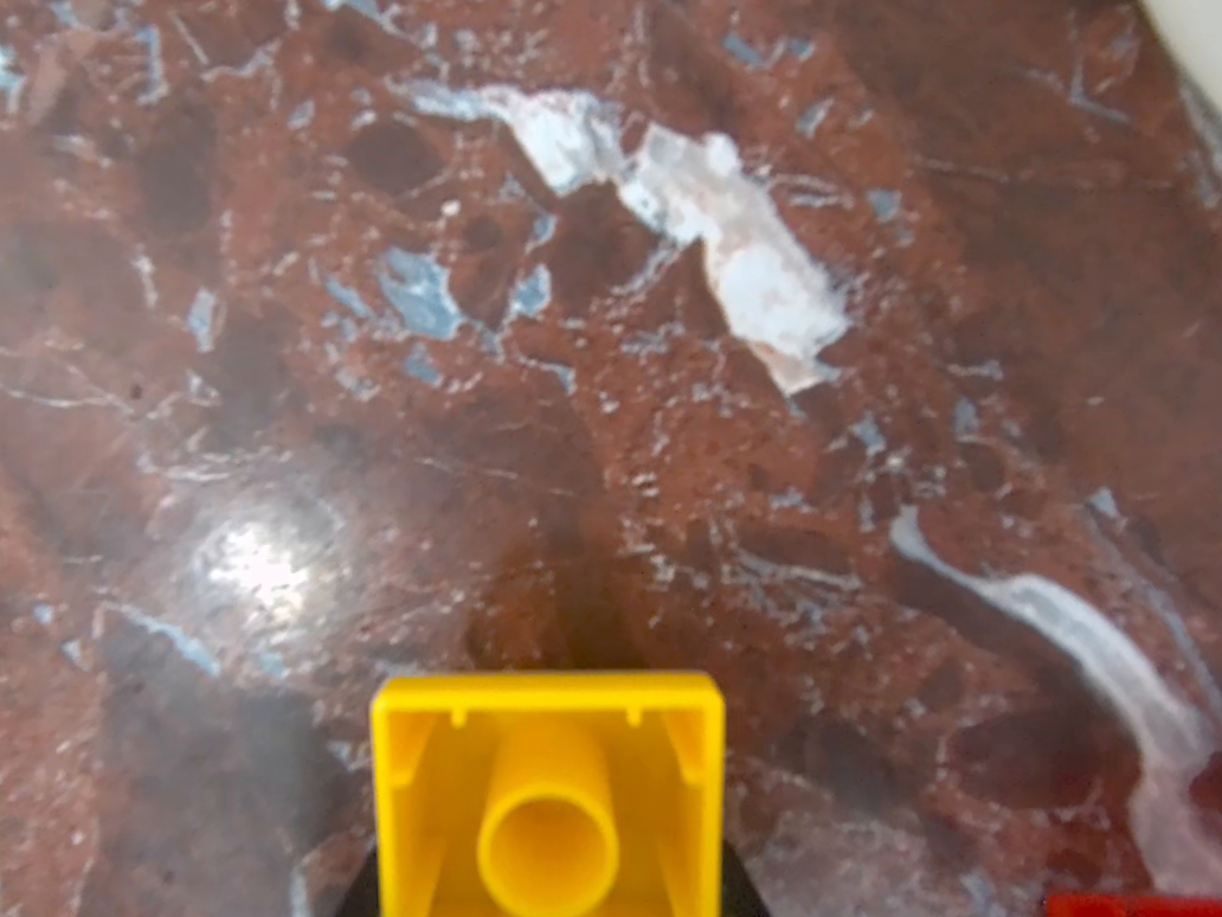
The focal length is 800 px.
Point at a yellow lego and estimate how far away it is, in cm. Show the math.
Position in the image: (544, 778)
Endpoints: (381, 912), (719, 912)
Apparent size = 719 - 381 = 338 px
Actual size ~ 3.1 cm
Depth = focal length * actual size / apparent size = 800 * 3.1 / 338 = 7.3 cm
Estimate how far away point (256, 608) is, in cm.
9.8
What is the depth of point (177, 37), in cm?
9.1
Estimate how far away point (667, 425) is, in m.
0.093
